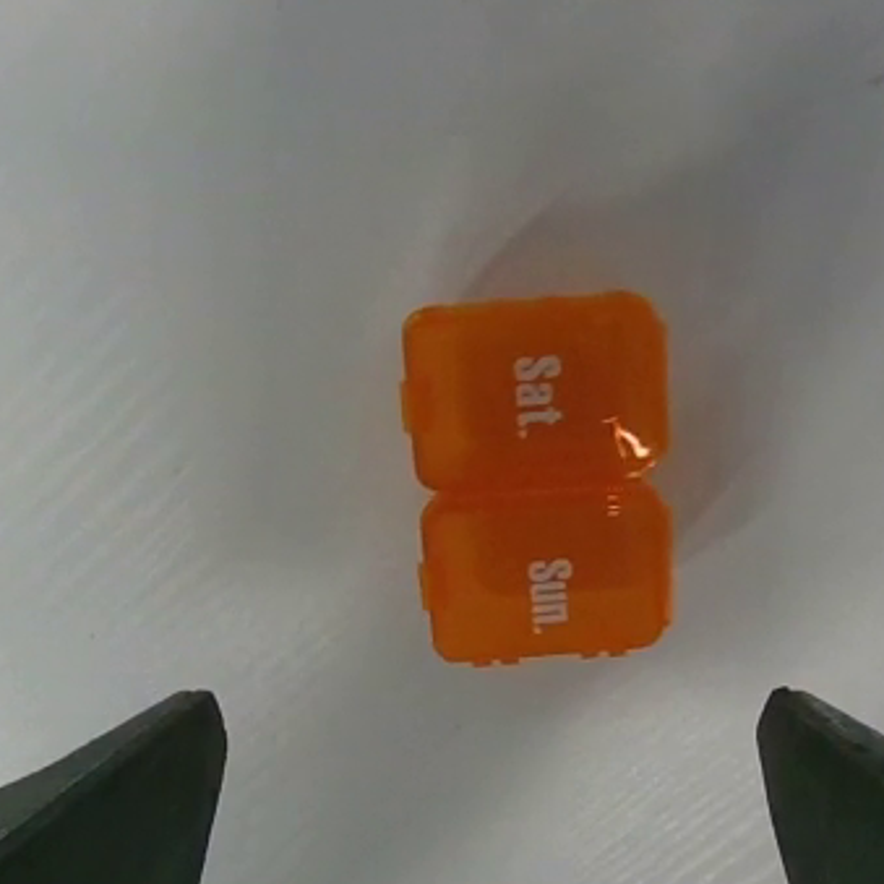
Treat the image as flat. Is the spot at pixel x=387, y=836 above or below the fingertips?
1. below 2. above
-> 1
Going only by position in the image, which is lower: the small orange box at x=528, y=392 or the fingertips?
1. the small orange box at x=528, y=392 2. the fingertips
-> 2
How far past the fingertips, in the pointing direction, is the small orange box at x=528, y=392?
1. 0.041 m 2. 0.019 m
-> 1
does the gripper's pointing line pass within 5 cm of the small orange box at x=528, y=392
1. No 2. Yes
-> 2
